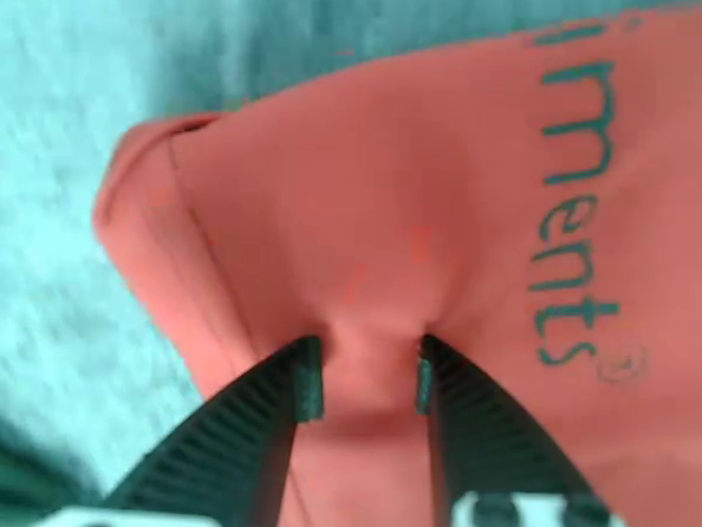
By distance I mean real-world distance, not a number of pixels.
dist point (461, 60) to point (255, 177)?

roughly 0.045 meters

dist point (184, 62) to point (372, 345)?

roughly 0.070 meters

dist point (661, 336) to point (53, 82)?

roughly 0.136 meters

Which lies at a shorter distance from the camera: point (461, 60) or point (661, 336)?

Going with point (461, 60).

